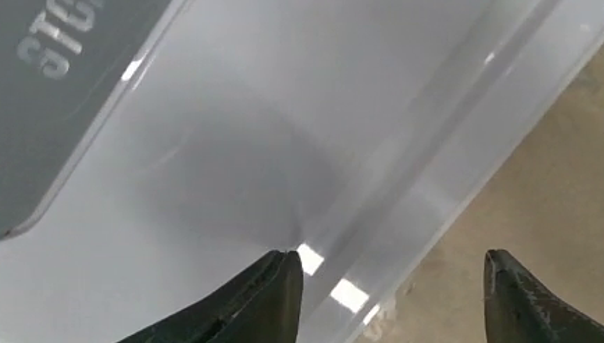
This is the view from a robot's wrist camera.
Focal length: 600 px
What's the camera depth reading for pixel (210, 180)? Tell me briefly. Pixel (210, 180) sits about 17.1 cm away.
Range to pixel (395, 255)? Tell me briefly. Roughly 18.0 cm from the viewpoint.
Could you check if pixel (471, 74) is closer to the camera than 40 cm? yep
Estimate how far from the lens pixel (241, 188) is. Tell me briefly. It's about 17.2 cm away.
